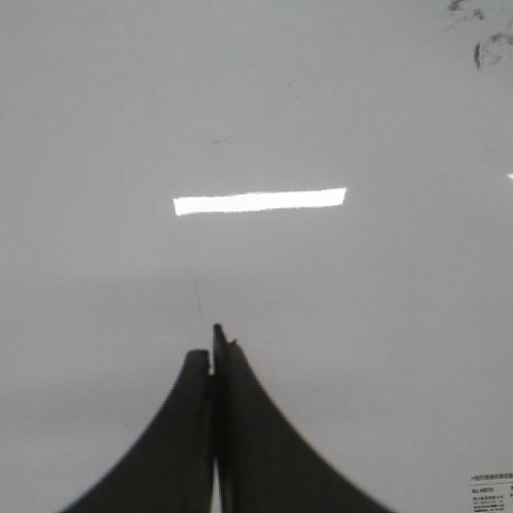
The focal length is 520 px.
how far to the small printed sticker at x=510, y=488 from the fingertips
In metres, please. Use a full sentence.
The gap between the jaw tips and the small printed sticker at x=510, y=488 is about 0.241 metres.
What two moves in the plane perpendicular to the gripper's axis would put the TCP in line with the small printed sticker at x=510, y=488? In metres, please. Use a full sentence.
The gripper should go 0.154 metres to the right and 0.145 metres down.
